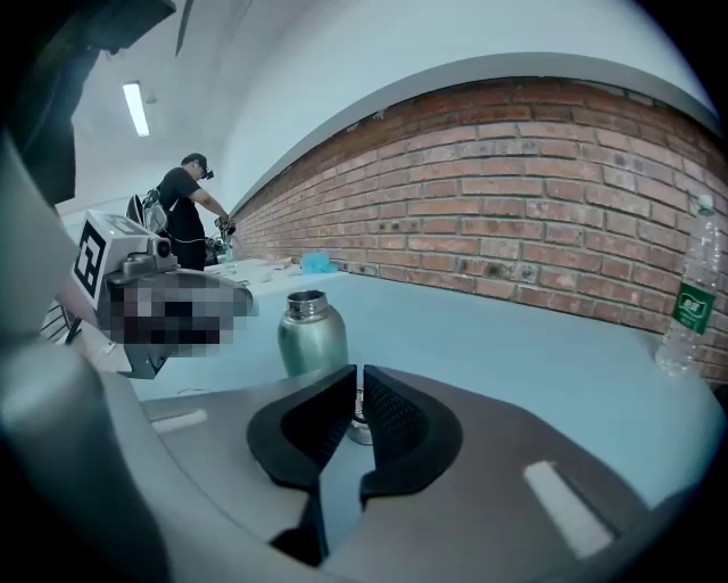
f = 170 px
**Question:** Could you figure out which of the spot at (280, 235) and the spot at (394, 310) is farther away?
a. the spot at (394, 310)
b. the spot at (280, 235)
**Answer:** b

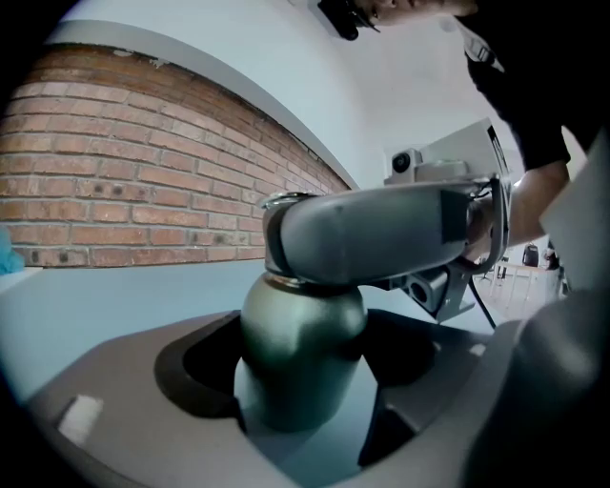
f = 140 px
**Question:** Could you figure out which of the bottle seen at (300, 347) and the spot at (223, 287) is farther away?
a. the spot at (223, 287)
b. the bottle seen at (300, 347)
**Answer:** a

